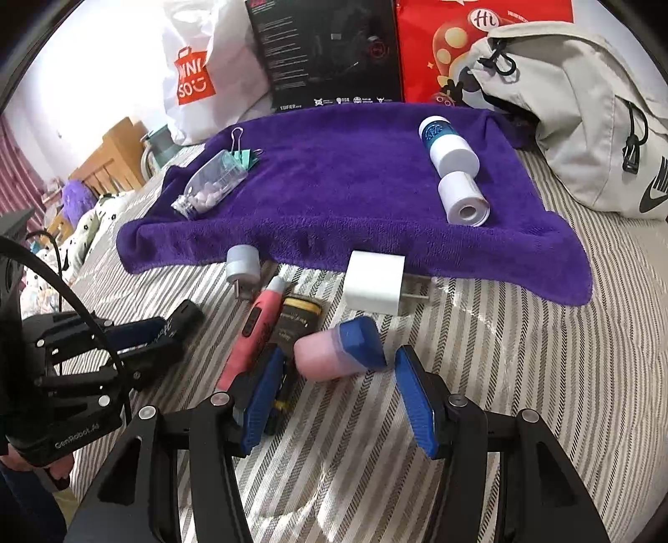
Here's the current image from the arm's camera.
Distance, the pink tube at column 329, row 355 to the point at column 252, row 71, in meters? The distance from the pink tube at column 329, row 355 to the point at column 252, row 71 is 0.43 meters.
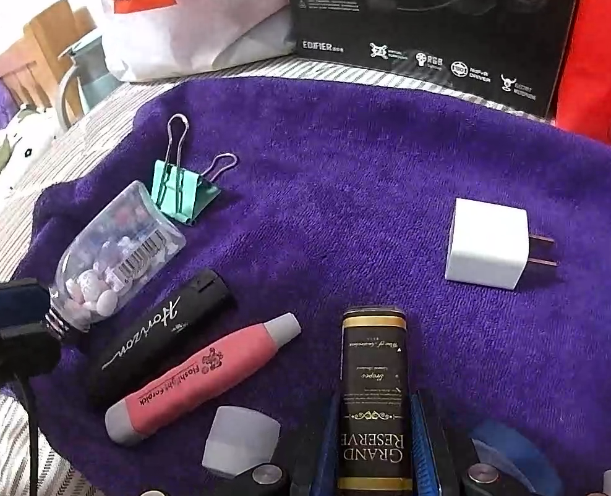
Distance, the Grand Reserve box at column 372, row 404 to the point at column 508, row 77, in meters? The distance from the Grand Reserve box at column 372, row 404 to the point at column 508, row 77 is 0.22 meters.
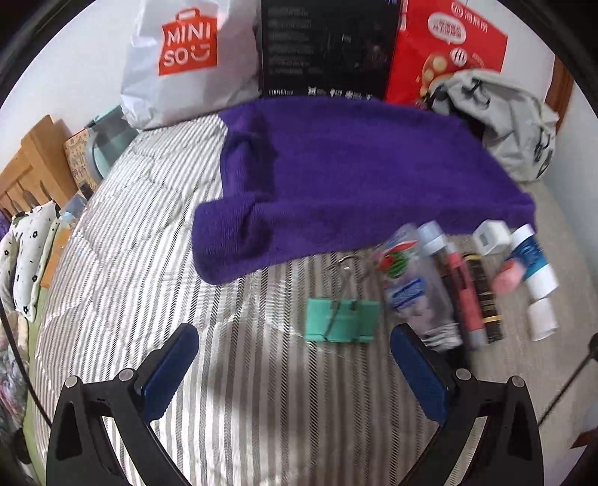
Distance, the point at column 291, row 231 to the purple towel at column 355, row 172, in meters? The distance from the point at column 291, row 231 to the purple towel at column 355, row 172 is 0.11 meters.
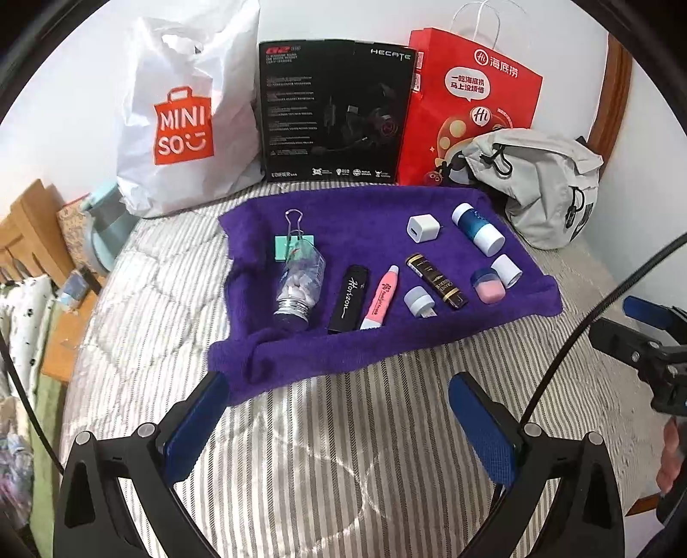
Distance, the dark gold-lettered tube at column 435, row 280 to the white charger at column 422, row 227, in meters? The distance from the dark gold-lettered tube at column 435, row 280 to the white charger at column 422, row 227 is 0.07 meters.
